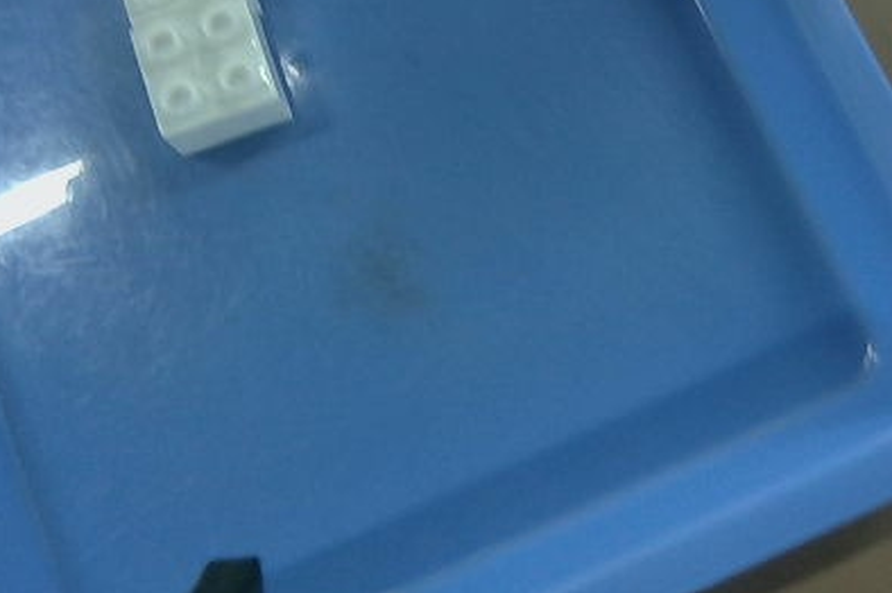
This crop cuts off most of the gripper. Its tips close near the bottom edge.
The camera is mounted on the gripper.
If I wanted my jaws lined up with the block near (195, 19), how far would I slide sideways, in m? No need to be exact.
0.09 m left

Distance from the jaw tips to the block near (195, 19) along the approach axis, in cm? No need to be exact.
~13 cm

